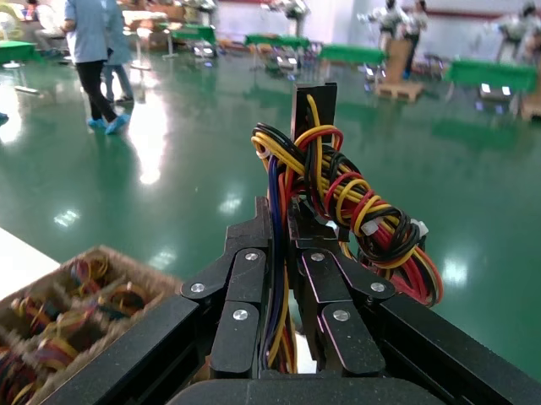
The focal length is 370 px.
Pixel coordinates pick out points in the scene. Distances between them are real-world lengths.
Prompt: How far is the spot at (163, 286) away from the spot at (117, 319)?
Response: 8.2 centimeters

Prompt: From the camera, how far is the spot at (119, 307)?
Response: 52.8 centimeters

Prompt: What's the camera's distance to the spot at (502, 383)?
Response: 7.3 centimeters

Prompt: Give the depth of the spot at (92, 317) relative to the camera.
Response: 50.7 centimeters

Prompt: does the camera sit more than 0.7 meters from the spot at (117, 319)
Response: No

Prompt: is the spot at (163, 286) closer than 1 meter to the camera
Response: Yes

